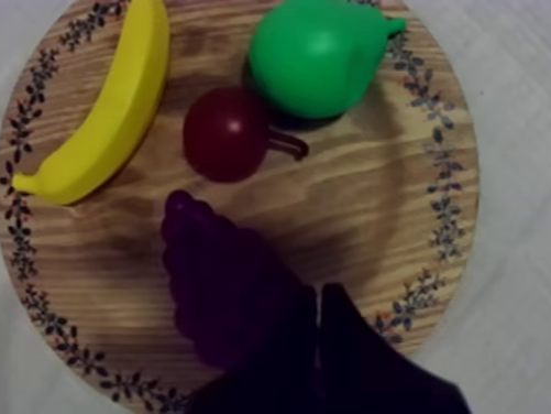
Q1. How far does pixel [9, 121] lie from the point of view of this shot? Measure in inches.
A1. 10.1

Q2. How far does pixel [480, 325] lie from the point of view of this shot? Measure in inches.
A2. 10.0

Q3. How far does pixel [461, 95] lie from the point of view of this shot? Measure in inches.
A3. 9.7

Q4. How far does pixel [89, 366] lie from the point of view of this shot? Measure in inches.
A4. 9.9

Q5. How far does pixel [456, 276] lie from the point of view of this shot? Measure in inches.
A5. 9.5

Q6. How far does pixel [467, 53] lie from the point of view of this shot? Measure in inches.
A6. 10.2

